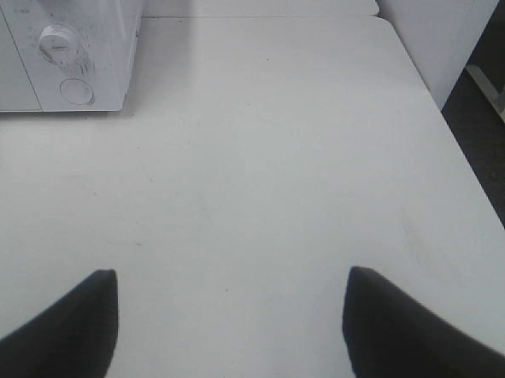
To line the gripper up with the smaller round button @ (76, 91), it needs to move 166 mm to the left.
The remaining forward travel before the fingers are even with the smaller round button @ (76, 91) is 392 mm.
